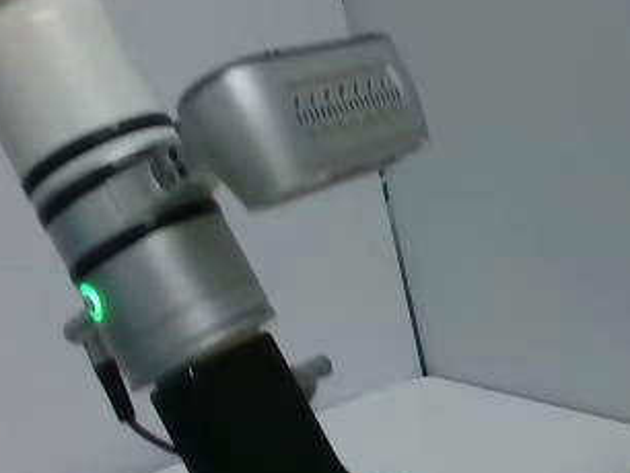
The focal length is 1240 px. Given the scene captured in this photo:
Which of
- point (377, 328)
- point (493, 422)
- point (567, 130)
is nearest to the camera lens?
point (567, 130)

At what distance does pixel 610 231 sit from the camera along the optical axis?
79.3 cm

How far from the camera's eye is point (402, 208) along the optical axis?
102.9 centimetres

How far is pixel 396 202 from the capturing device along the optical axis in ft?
3.401

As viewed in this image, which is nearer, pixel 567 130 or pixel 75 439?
pixel 567 130

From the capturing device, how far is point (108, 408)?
963mm

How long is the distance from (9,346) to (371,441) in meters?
0.270

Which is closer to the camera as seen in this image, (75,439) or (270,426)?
(270,426)

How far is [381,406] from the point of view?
3.303 feet

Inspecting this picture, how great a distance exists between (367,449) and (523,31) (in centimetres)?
32.1

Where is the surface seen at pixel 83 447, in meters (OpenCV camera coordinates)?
(-0.171, 0.157, 0.958)

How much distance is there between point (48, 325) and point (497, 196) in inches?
13.45

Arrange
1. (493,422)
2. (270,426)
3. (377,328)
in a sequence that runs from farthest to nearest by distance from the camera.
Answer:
1. (377,328)
2. (493,422)
3. (270,426)

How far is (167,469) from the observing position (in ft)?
3.183

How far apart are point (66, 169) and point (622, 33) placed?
0.404m

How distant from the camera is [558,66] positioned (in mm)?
795

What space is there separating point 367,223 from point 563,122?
0.892 feet

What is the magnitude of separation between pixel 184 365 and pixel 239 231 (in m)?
0.570

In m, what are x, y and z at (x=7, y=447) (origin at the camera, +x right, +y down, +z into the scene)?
(-0.220, 0.152, 0.936)

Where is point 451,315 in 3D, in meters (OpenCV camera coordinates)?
(0.110, 0.064, 1.004)

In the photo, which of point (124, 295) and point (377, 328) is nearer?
point (124, 295)

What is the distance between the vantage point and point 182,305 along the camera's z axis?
0.432m

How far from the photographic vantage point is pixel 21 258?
92.9 cm
